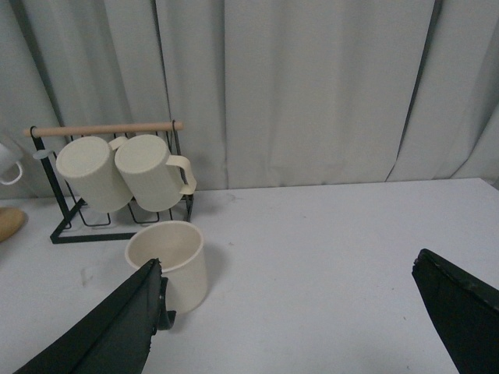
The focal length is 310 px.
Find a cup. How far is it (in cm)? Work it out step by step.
Position in the image: (174, 241)
Endpoints: (147, 227), (204, 295)
Size in pixels = sqrt((204 - 147)^2 + (295 - 227)^2) = 89 px
Real size ≈ 11.6 cm
Depth = focal length * real size / size in pixels = 310 * 11.6 / 89 = 40.4 cm
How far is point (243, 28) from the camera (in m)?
0.461
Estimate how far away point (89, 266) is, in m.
0.468
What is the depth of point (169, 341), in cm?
36.0
